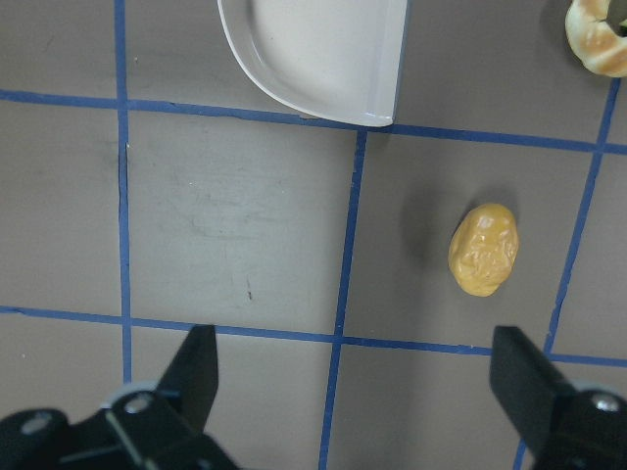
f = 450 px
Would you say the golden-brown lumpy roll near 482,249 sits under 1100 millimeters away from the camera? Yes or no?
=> Yes
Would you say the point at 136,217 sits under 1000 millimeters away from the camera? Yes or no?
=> Yes
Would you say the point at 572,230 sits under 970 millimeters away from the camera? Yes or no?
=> Yes
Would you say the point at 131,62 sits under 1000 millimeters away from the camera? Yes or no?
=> Yes
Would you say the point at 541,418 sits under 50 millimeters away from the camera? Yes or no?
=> No
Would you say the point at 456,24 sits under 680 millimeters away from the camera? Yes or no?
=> Yes
